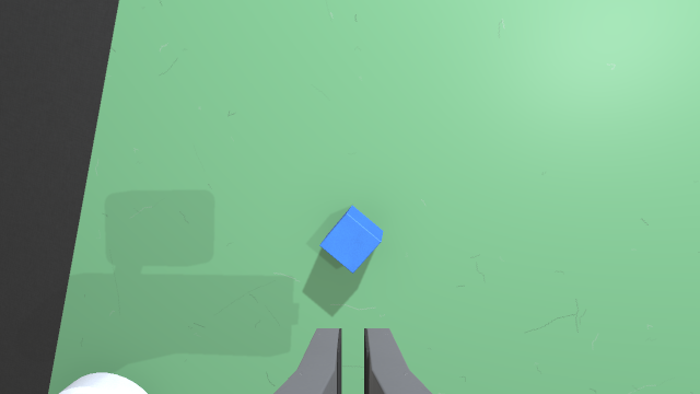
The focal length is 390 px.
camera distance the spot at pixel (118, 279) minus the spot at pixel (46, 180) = -95.7 centimetres
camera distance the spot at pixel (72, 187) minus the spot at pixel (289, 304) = 96.4 centimetres
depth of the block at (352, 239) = 22.8 centimetres
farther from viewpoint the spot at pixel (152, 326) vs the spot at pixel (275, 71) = the spot at pixel (152, 326)
